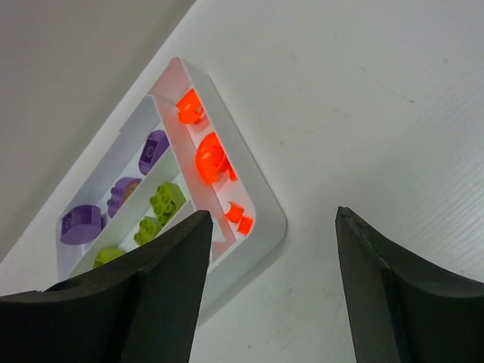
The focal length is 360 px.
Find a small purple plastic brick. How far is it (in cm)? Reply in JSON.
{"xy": [126, 185], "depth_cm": 45.4}
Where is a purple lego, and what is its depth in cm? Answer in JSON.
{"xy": [82, 224], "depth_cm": 46.5}
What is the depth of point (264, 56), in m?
0.393
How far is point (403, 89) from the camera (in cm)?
27.9
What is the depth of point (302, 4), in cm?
38.0
